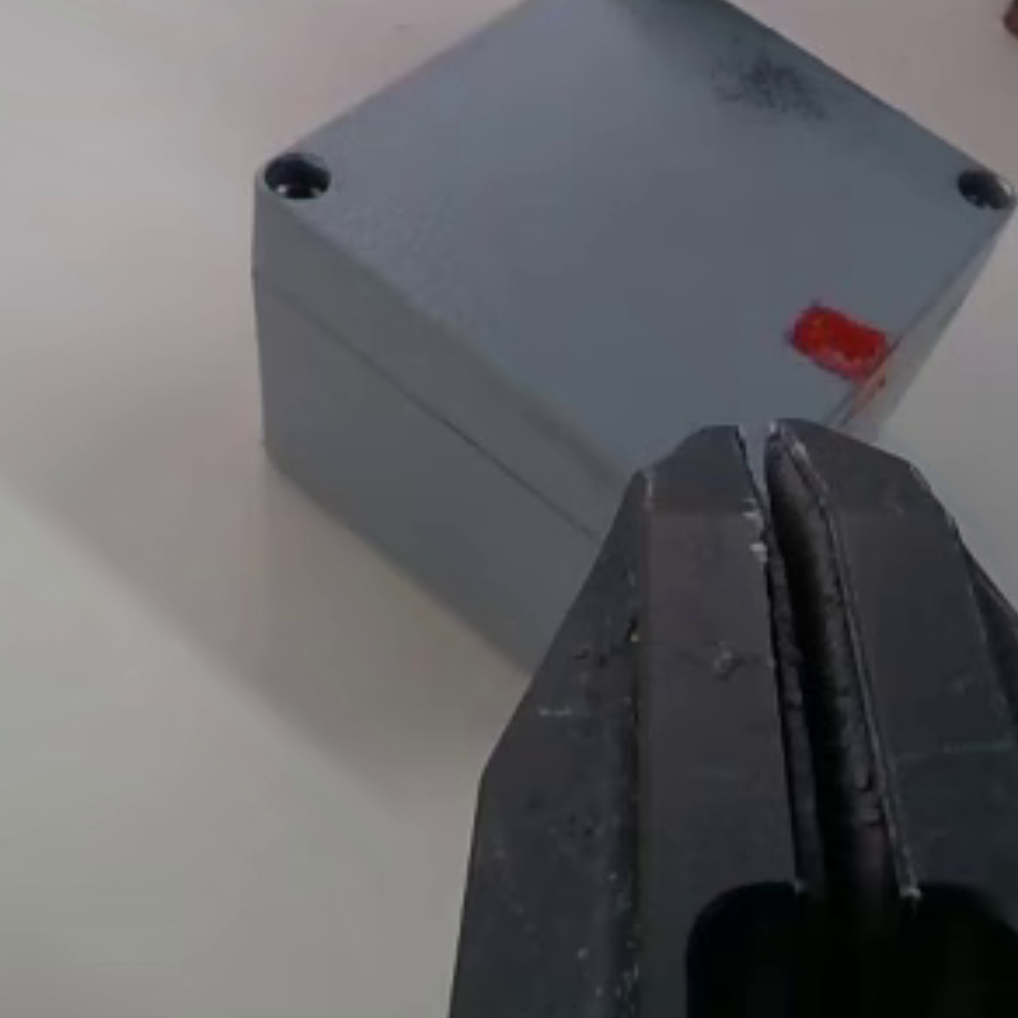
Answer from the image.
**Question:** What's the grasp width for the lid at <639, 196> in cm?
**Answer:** 7.1 centimetres

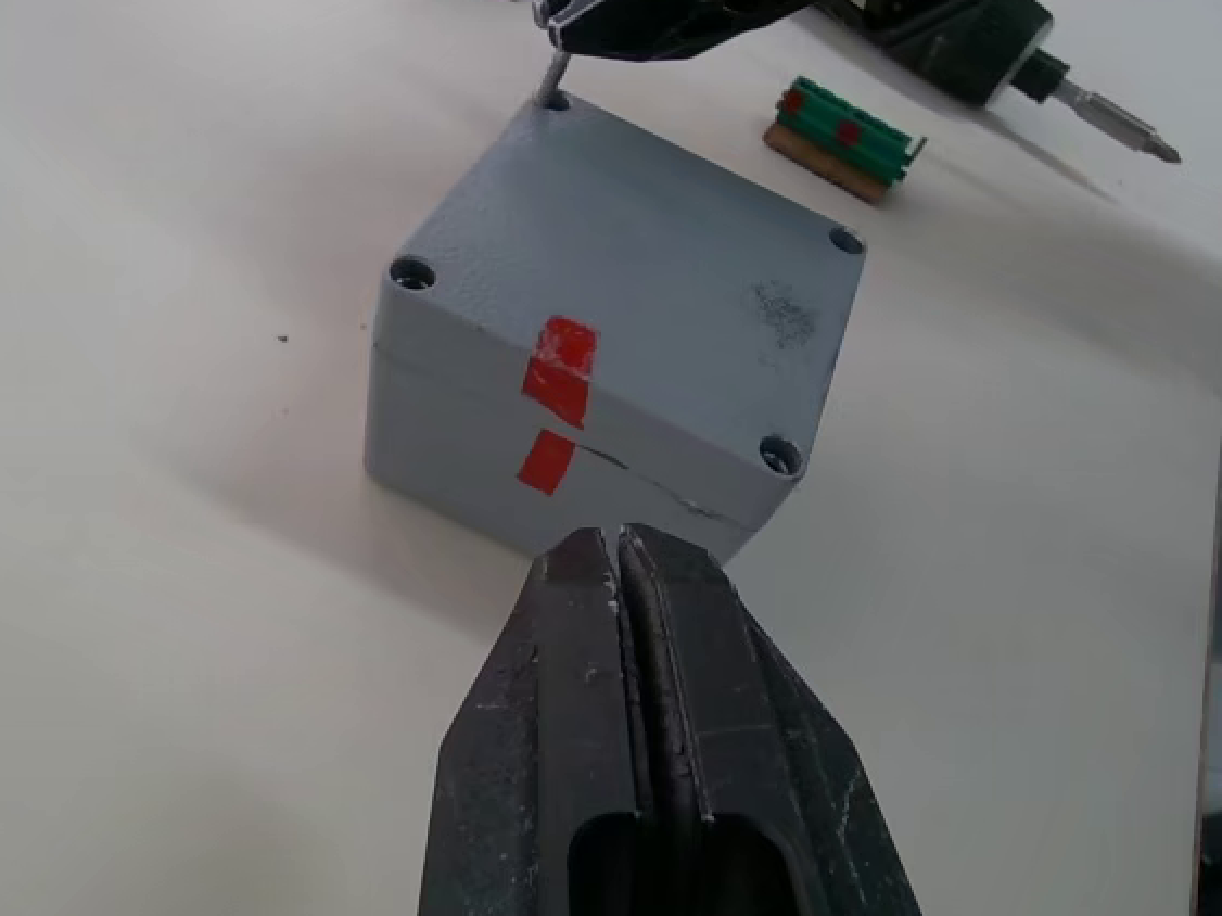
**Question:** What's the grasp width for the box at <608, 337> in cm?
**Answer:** 7.7 centimetres

